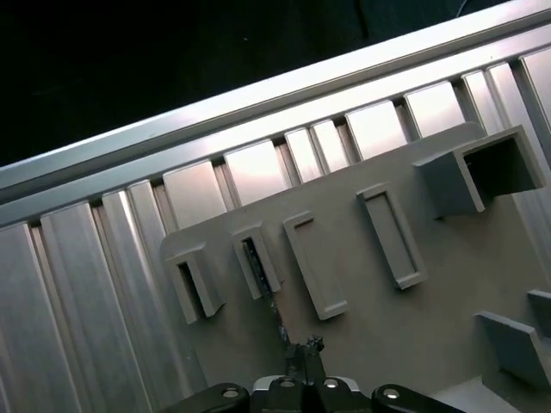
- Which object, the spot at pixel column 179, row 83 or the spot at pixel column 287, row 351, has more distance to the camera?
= spot at pixel column 179, row 83
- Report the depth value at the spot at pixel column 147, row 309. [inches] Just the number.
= 8.0
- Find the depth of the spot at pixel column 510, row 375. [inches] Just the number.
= 7.7
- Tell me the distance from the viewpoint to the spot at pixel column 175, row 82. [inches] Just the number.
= 39.4
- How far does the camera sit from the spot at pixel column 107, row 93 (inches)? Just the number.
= 39.5
